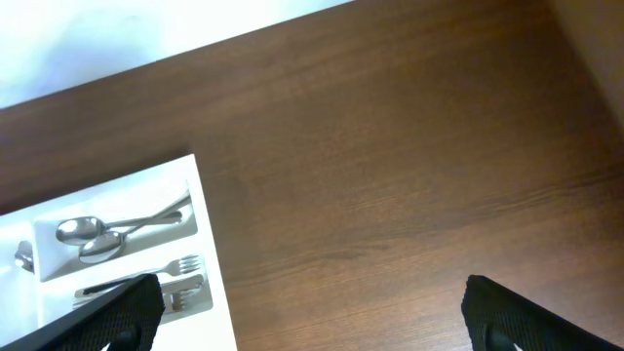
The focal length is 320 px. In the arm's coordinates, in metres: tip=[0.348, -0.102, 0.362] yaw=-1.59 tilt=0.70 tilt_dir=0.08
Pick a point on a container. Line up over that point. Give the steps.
Container: pixel (208, 254)
Going straight down, the gripper lands at: (331, 266)
Offset right in the image: about -0.164 m
Offset up in the image: about 0.014 m
Image right, in the arm's axes = (cos(yaw), sin(yaw)) = (cos(-1.59), sin(-1.59)) = (-0.019, -1.000)
Image up, in the arm's axes = (-sin(yaw), cos(yaw)) = (1.000, -0.019)
Move = offset right * image right + offset up * image up = -0.164 * (-0.019, -1.000) + 0.014 * (1.000, -0.019) = (0.017, 0.164) m
Target = tip + move = (0.348, -0.102) + (0.017, 0.164) = (0.365, 0.062) m
Length of the move = sqrt(0.017^2 + 0.164^2) = 0.165 m
Lined up already (within 0.02 m)? 0.165 >= 0.02, so no
